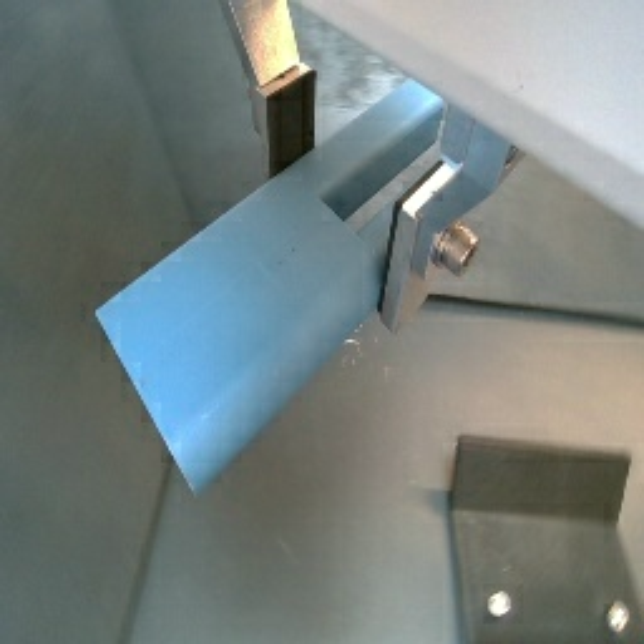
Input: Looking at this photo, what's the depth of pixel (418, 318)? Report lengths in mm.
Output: It's roughly 366 mm from the lens.
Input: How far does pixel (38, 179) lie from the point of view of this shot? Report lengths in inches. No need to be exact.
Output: Around 10 in.
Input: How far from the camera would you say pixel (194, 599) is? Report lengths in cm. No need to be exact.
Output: Depth: 25 cm.
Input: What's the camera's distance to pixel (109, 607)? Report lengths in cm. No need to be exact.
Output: The camera is 23 cm from pixel (109, 607).
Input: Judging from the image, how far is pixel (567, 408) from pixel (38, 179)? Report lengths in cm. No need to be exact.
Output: Roughly 42 cm.
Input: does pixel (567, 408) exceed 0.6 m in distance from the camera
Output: No
